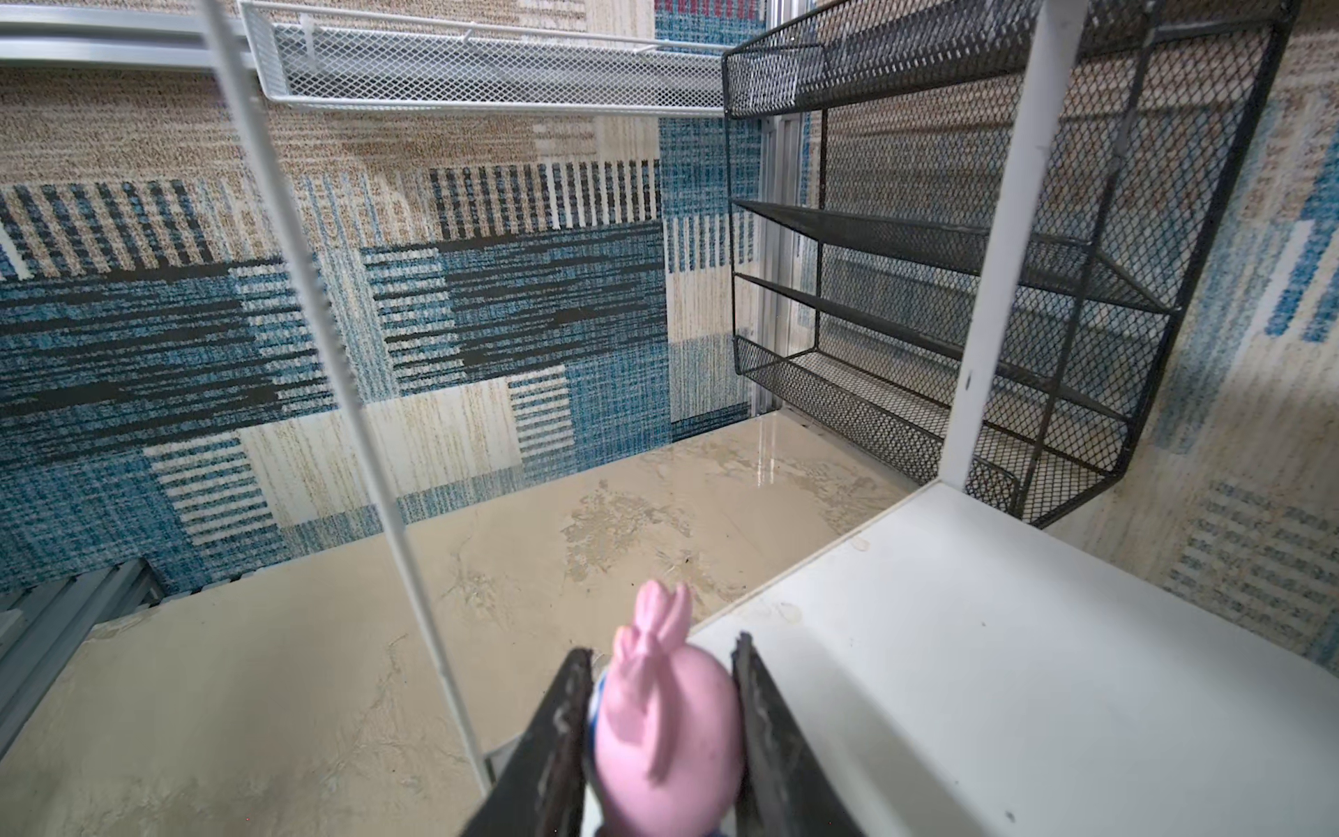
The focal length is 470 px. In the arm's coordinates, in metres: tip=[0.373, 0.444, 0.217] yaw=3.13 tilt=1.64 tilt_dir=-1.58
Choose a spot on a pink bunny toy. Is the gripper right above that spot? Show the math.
Pink bunny toy: pixel (667, 725)
Spot straight below the gripper: (657, 681)
Error right in the picture ≈ 0.002 m
Error up in the picture ≈ -0.019 m
Picture right, in the arm's axes = (cos(yaw), sin(yaw)) = (cos(3.13), sin(3.13)) = (-1.000, 0.012)
Picture up, in the arm's axes = (-sin(yaw), cos(yaw)) = (-0.012, -1.000)
Move = error right · picture right + error up · picture up = 0.002 · (-1.000, 0.012) + (-0.019) · (-0.012, -1.000) = (-0.002, 0.019) m
Goal = tip + move = (0.373, 0.444) + (-0.002, 0.019) = (0.371, 0.463) m
Distance to move = √((-0.002)² + 0.019²) = 0.019 m
Lined up (within 0.02 m)? 0.019 < 0.02, so yes
